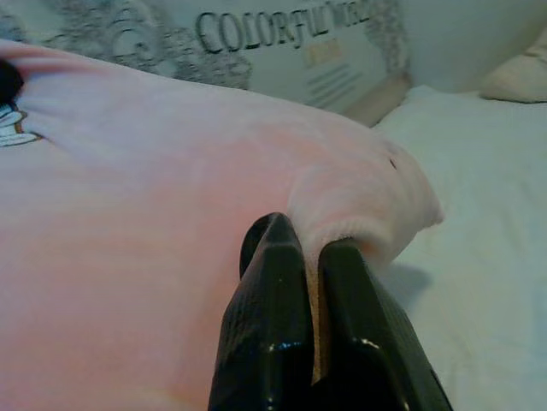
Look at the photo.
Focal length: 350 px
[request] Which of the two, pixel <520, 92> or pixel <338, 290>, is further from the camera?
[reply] pixel <520, 92>
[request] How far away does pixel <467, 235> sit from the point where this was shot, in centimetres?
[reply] 48.6
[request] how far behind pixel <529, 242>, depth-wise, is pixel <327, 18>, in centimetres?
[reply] 33.2
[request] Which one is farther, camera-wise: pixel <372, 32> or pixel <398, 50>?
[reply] pixel <398, 50>
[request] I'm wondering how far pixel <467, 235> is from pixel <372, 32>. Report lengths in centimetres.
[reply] 69.2
